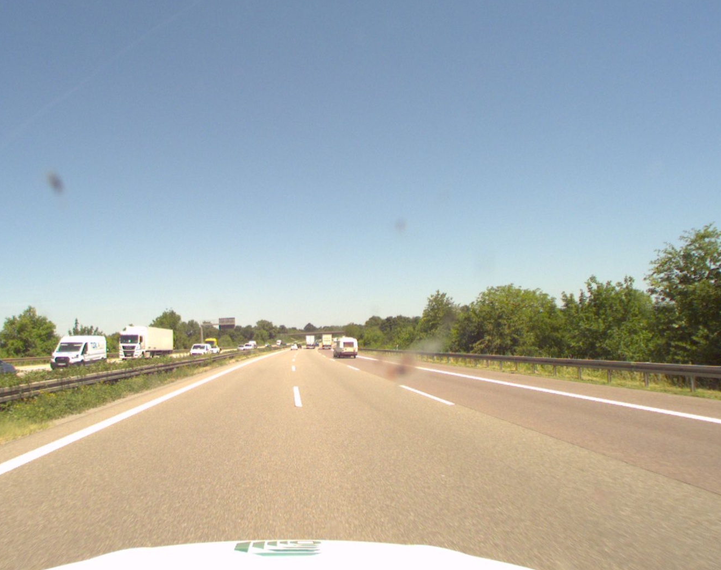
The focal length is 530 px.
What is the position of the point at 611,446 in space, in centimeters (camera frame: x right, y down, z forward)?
(348, 230, 811)

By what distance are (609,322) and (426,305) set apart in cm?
3844

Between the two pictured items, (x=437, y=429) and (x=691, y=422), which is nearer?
(x=437, y=429)

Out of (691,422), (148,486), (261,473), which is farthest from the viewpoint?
(691,422)

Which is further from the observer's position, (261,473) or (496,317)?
(496,317)

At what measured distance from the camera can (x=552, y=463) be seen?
22.5ft

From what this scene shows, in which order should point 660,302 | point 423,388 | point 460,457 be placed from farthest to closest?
point 660,302, point 423,388, point 460,457

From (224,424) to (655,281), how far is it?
2150cm

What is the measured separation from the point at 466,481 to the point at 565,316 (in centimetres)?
2890

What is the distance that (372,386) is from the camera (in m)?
18.6

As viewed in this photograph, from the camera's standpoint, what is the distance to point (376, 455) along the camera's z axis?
23.3 ft

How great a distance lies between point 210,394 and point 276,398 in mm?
2557

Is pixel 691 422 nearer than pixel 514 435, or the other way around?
pixel 514 435

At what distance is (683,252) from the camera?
2376 centimetres

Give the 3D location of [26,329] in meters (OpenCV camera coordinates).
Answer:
(-35.04, 4.44, 50.56)

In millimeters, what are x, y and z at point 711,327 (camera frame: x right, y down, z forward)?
(12488, 1655, 21876)

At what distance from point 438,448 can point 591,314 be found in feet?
81.6

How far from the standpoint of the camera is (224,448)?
7.39 m

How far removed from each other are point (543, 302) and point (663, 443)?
7976 cm

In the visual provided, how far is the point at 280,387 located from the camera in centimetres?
1835

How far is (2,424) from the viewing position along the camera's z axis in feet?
28.9

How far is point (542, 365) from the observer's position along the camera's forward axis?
30268 millimetres

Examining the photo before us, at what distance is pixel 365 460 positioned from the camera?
6.76m
